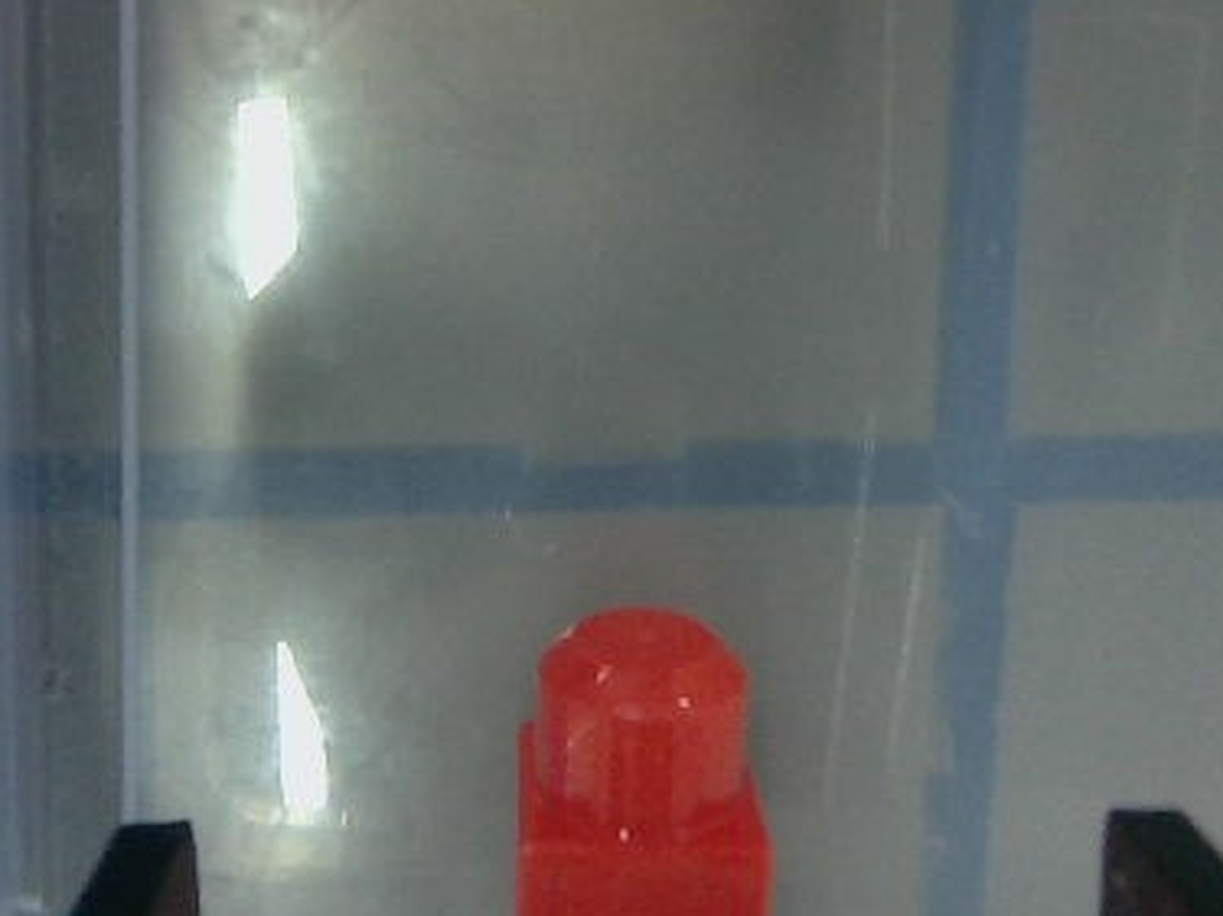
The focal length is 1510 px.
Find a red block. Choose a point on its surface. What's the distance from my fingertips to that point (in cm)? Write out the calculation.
Where the fingertips would meet: pixel (641, 849), depth ≈ 16.0 cm
Red block: pixel (644, 858), depth ≈ 19.6 cm
Ahead = object depth − fingertip depth = 19.6 − 16.0 = 3.6 cm
Right of the fingertips ≈ 0.3 cm
Down from the fingertips ≈ 1.4 cm
Distance = √(ahead² + right² + down²) = √(3.6² + 0.3² + 1.4²) = 3.9 cm
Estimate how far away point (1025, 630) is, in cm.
22.5
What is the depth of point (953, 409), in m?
0.217
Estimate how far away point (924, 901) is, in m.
0.235
